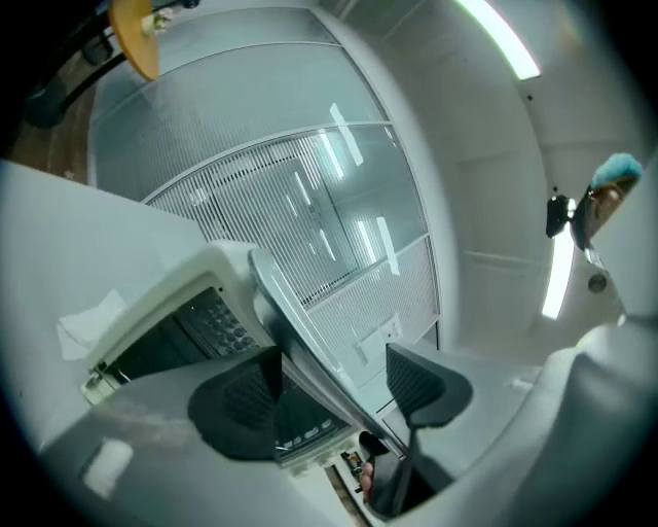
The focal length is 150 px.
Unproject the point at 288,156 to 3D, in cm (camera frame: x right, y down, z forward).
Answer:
(-26.5, -64.8, 79.3)

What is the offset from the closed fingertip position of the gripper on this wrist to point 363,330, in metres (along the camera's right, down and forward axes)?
(0.235, 0.468, 1.067)

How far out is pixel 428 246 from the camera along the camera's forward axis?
53.47 inches

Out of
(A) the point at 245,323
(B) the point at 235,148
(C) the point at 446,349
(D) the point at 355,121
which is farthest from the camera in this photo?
(C) the point at 446,349

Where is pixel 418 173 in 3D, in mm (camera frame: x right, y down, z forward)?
(793, -856, 1204)

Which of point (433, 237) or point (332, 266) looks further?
point (433, 237)

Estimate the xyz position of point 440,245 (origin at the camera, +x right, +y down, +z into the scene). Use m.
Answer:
(1.138, -0.217, 1.449)

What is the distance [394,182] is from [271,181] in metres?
0.92

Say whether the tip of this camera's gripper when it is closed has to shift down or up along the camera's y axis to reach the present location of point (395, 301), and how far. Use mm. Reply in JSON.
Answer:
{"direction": "down", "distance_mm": 251}

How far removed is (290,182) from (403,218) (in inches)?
35.94

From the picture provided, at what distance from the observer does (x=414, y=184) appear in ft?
3.92

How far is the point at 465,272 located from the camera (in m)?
1.75

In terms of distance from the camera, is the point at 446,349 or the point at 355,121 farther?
the point at 446,349

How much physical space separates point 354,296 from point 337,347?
1.362ft

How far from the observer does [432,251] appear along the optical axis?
4.518 feet

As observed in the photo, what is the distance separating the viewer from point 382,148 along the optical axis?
1029mm

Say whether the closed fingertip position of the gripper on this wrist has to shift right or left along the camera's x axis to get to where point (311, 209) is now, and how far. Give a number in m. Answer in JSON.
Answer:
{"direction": "left", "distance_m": 0.141}

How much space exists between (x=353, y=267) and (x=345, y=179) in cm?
59.7

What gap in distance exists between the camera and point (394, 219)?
3.788ft

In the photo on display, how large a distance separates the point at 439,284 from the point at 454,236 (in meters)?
0.63

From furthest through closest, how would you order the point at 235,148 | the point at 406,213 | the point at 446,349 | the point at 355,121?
1. the point at 446,349
2. the point at 406,213
3. the point at 355,121
4. the point at 235,148

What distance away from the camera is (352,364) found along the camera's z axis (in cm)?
119.2

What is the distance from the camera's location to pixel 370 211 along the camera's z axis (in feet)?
3.48

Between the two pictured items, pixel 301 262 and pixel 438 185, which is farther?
pixel 438 185

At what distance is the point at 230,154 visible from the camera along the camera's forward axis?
2.165 ft

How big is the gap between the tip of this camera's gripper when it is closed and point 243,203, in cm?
90.0

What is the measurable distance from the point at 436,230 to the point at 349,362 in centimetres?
151.0
